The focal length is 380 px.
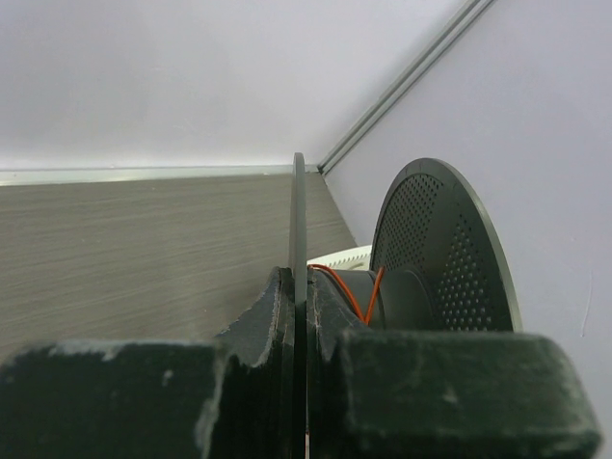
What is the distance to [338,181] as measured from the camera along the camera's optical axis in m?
1.02

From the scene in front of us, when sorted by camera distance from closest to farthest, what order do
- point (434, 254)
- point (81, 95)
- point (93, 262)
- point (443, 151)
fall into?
point (434, 254)
point (81, 95)
point (93, 262)
point (443, 151)

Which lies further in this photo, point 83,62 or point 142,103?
point 142,103

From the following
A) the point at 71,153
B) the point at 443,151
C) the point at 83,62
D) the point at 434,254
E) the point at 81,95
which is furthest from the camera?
the point at 443,151

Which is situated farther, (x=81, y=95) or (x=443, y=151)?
(x=443, y=151)

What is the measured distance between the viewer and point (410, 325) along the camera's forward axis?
17.5 cm

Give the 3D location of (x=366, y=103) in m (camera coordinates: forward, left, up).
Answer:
(0.867, -0.139, 0.289)

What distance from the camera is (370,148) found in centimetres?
92.6

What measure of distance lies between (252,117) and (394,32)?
1.003ft

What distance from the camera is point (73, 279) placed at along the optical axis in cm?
54.3

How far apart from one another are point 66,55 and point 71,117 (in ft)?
0.36

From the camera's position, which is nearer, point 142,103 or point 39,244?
point 39,244

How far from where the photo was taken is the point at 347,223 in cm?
101.2

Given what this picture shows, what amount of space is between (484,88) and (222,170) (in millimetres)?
548

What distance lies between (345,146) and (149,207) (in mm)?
506

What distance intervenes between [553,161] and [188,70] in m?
0.62

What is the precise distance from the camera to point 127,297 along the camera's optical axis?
571 millimetres

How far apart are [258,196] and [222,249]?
0.17 meters

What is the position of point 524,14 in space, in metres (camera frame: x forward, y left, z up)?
(0.648, -0.379, 0.372)

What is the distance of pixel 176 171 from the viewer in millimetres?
745

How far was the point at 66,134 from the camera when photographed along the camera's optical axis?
577 millimetres

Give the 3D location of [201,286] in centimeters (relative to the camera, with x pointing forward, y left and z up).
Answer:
(64.7, 17.8, -9.8)

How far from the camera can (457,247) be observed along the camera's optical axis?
15.5 centimetres
